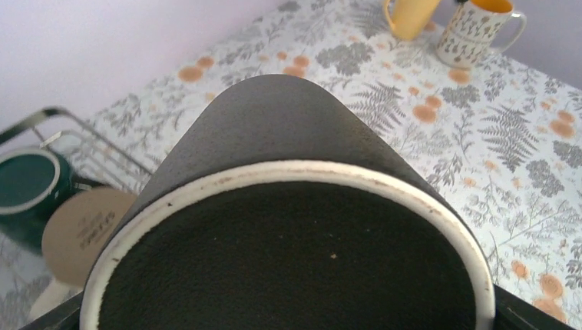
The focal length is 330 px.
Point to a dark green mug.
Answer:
[17,189]

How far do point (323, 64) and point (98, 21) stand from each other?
37.2 cm

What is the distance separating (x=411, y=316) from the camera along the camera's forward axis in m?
0.07

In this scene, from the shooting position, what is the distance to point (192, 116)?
1.687ft

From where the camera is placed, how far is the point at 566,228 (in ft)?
1.56

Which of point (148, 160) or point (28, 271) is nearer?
point (28, 271)

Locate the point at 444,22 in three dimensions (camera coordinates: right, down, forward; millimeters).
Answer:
(362, -334, 785)

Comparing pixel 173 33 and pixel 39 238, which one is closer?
pixel 39 238

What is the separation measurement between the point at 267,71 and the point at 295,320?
1.832 ft

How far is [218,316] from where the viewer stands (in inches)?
2.92

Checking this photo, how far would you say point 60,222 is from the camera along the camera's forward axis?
284 mm

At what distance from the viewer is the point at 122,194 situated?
0.31 meters

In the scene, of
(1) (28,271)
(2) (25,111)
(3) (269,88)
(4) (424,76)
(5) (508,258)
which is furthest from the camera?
(4) (424,76)

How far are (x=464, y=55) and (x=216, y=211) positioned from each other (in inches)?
27.94

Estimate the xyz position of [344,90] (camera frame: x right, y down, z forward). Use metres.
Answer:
(0.094, -0.132, 0.590)

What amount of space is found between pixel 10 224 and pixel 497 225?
22.23 inches

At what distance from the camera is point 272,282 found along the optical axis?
0.07 meters

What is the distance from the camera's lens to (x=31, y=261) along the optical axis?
364mm

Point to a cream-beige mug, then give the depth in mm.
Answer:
(82, 230), 282 mm

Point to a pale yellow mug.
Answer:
(415, 7)
